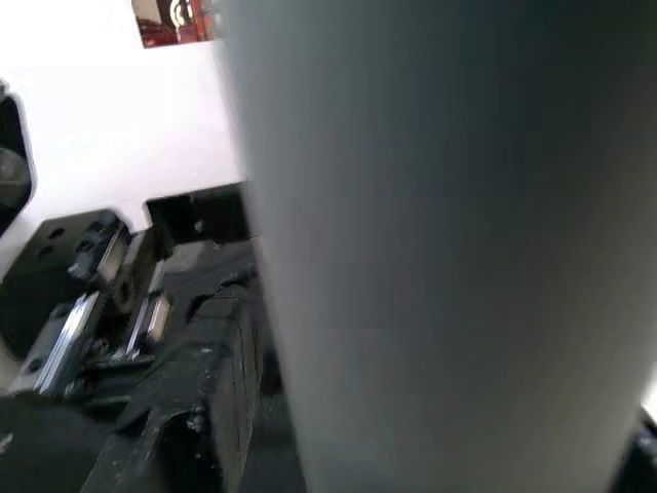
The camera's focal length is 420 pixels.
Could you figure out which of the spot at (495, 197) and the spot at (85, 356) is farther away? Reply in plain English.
The spot at (85, 356) sits farther back.
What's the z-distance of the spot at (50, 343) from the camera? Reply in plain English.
I'd estimate 5.1 in.
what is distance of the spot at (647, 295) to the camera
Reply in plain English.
Around 2.4 in.
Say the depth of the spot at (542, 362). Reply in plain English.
Roughly 2.5 in from the viewpoint.
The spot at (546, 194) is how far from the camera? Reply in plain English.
Looks like 2.2 in.
